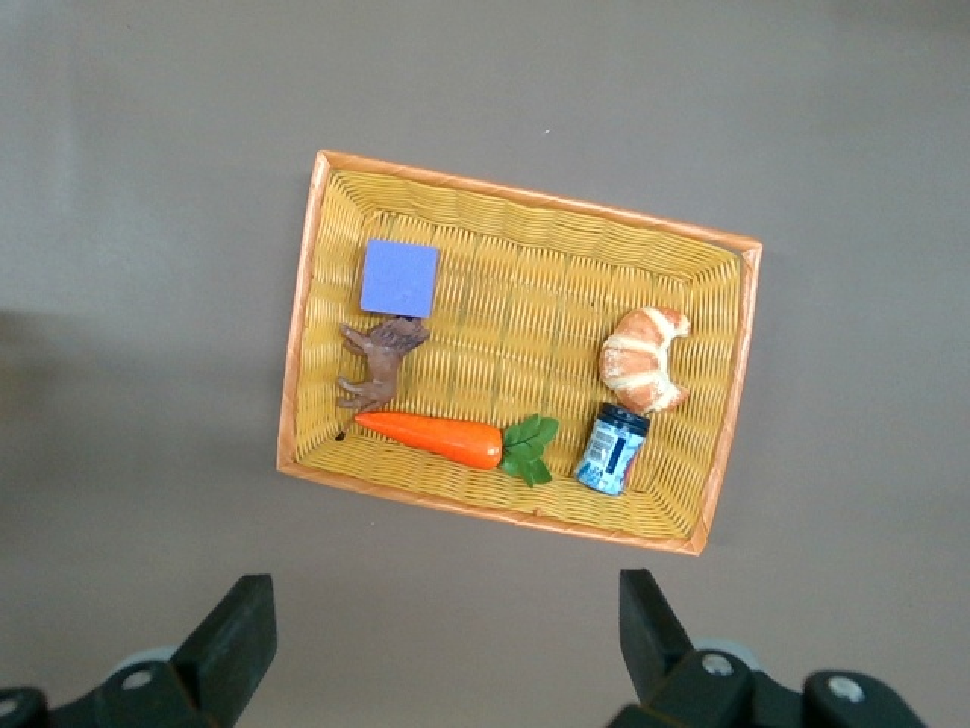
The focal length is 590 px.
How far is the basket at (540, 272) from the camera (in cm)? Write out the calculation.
Actual size ≈ 39.6 cm
Opposite edges: (292, 311), (738, 401)
Size in the image = √((738 − 292)² + (401 − 311)²) = 455 px
Depth = focal length × actual size ÷ size in the image = 590 × 39.6 ÷ 455 = 51.3 cm
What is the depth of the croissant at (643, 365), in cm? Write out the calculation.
Actual size ≈ 9.6 cm
Opposite edges: (642, 413), (645, 308)
Size in the image = √((645 − 642)² + (413 − 308)²) = 105 px
Depth = focal length × actual size ÷ size in the image = 590 × 9.6 ÷ 105 = 53.9 cm
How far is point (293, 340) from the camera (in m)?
0.500
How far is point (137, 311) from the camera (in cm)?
56.6
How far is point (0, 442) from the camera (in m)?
0.573
